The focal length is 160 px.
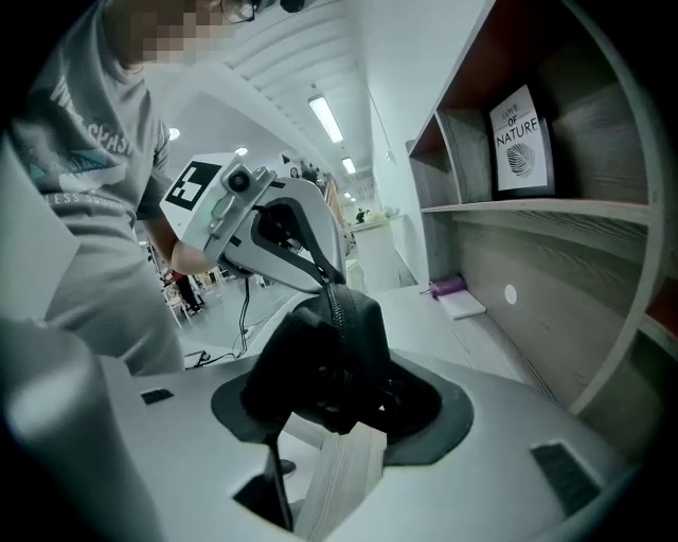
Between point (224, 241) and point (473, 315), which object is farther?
point (473, 315)

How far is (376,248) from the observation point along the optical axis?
3.926 feet

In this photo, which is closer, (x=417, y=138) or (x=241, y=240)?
(x=241, y=240)

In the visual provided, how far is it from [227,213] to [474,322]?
0.61m

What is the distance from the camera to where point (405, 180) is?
44.82 inches

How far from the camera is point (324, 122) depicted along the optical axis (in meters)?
1.70

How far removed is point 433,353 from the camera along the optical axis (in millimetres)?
354

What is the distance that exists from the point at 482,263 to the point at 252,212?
588mm

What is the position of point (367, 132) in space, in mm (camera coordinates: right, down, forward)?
(556, -2826, 2666)

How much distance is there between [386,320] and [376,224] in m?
0.75

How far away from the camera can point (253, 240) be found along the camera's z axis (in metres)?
0.12

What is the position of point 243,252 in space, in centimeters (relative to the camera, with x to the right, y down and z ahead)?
(-7.7, -1.5, 11.7)

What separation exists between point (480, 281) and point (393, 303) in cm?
33.5

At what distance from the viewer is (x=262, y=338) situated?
31.8 cm

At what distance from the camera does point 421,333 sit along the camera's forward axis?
435 millimetres

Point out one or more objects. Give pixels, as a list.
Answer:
- case (318, 349)

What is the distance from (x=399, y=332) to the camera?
0.47 m

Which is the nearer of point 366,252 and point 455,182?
point 455,182
